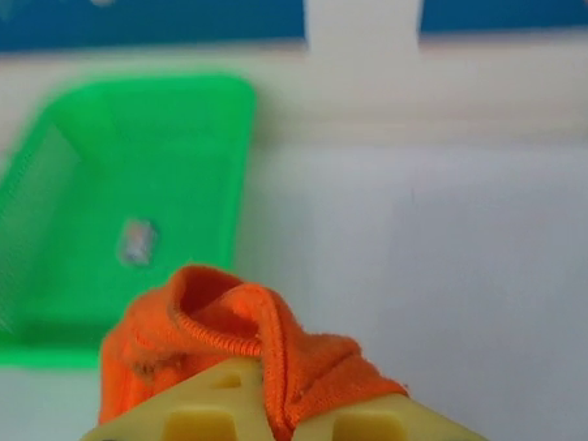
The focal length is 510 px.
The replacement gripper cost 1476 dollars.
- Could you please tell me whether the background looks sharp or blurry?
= It looks blurry
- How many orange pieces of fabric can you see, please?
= Just one
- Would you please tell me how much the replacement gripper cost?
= 1476 dollars
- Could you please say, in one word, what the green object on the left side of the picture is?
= Bin
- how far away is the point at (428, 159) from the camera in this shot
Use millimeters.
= 638
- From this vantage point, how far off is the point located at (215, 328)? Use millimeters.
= 93
